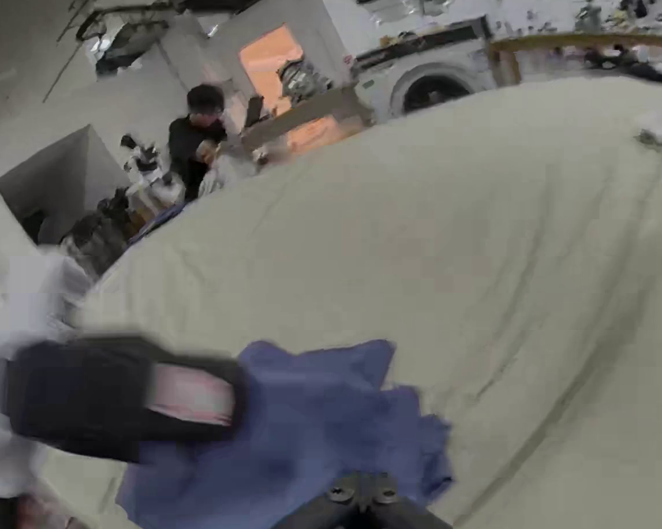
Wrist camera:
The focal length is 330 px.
The z-distance from the camera to the surface at [550, 421] is 12.9 centimeters.
The surface at [324, 188] and the surface at [550, 421] are 53.7 centimeters apart.
Between the surface at [144, 168] and the surface at [217, 96], the distance is 255.6 centimeters.
The distance from the camera to the surface at [217, 96] is 172.7 centimeters.
The surface at [324, 188] has a depth from the camera of 60.4 centimeters.
The Euclidean distance from the surface at [310, 269] to the surface at [543, 391] measures 27.5 centimeters.
Compared with the surface at [554, 408], the surface at [144, 168] is farther from the lens by 352.2 centimeters.
